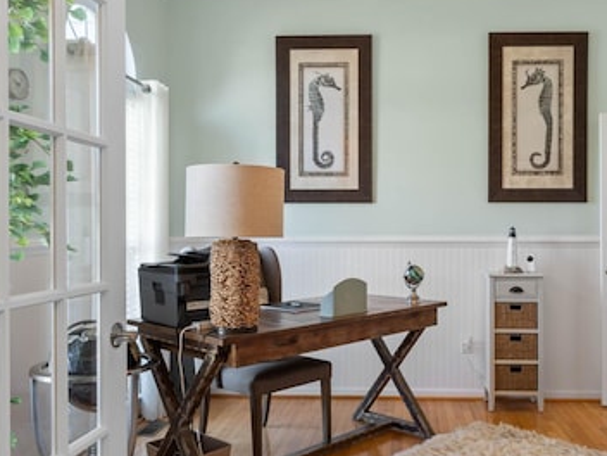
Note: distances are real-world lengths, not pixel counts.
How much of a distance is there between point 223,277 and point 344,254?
1.83m

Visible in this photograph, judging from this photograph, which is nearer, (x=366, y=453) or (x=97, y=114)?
(x=97, y=114)

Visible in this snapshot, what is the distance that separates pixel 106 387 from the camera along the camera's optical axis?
4.57ft

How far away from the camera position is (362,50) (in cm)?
394

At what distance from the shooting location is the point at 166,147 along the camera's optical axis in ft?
12.9

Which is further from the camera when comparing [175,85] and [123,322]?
[175,85]

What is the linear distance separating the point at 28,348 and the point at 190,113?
3191 mm

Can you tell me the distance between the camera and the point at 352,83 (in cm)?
394

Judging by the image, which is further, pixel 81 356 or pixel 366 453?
pixel 366 453

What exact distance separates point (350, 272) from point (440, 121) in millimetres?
1194

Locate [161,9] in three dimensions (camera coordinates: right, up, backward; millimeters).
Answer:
(-923, 1445, -4096)

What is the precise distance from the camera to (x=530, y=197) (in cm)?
371

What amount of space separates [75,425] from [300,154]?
2.89 metres

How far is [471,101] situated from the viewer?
3.83 m

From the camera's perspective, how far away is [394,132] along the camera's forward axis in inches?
154

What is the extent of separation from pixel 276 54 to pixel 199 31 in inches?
22.4

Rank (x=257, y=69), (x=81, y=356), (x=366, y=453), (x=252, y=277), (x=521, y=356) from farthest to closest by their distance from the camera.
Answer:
1. (x=257, y=69)
2. (x=521, y=356)
3. (x=366, y=453)
4. (x=252, y=277)
5. (x=81, y=356)

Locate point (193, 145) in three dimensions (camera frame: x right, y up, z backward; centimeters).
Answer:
(-74, 56, -414)

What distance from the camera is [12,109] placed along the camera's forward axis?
44.7 inches

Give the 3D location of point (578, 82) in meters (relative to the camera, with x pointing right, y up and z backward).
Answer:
(1.85, 0.98, -3.69)

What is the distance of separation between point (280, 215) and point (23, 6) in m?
1.11

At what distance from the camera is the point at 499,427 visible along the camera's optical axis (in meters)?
2.94

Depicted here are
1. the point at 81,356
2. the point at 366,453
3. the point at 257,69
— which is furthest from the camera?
the point at 257,69
